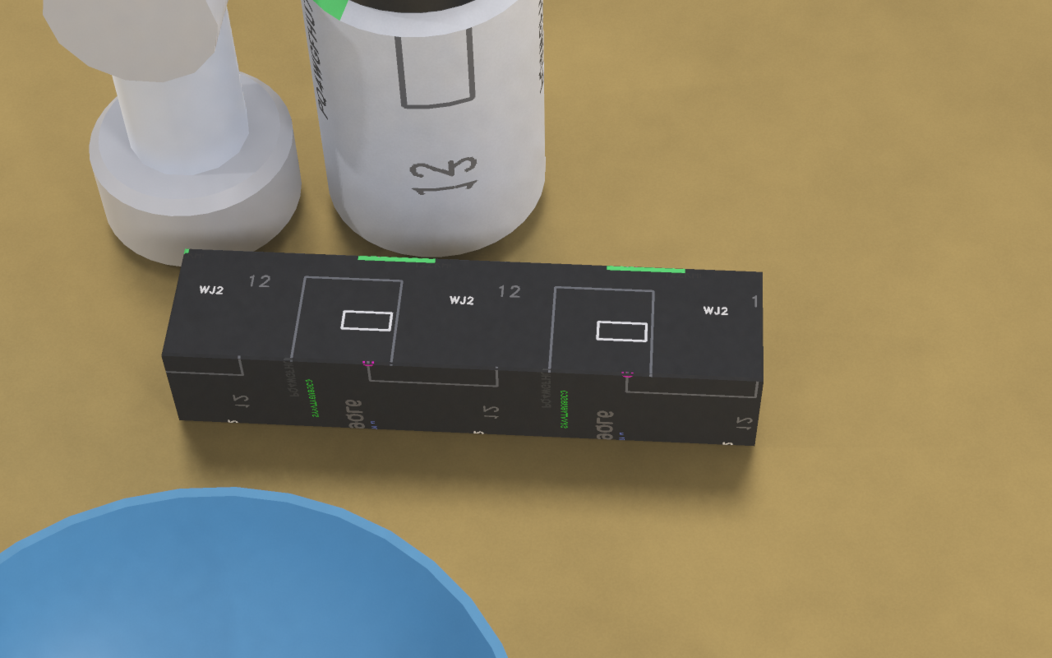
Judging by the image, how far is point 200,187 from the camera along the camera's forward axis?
65.5 cm

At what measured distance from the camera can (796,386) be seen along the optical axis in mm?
644

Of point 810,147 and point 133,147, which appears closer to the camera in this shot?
point 133,147

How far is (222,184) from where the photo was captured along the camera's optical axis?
0.655m

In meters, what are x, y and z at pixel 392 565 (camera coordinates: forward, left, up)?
(0.547, 0.038, -0.066)

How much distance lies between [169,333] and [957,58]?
318 mm

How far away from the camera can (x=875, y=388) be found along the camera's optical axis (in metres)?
0.643

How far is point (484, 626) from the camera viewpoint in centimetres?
52.6

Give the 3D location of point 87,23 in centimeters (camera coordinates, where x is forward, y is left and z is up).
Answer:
(59.2, 13.4, 9.3)

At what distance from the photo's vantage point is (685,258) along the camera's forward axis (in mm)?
678

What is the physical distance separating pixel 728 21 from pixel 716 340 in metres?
0.186

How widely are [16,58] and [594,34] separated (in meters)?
0.221

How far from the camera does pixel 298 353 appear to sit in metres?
0.609

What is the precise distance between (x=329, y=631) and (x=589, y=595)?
3.29 inches

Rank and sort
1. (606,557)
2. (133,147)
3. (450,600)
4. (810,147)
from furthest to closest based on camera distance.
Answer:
(810,147)
(133,147)
(606,557)
(450,600)

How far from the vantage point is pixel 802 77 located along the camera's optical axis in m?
0.730

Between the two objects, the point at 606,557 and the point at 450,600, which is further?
the point at 606,557

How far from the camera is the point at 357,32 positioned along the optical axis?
1.945ft

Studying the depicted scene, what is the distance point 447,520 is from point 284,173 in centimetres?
13.9

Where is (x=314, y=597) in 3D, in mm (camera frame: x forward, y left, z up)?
(565, 61, -78)

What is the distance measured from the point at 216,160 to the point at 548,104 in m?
0.134

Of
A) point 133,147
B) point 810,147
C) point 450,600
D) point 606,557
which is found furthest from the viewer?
point 810,147
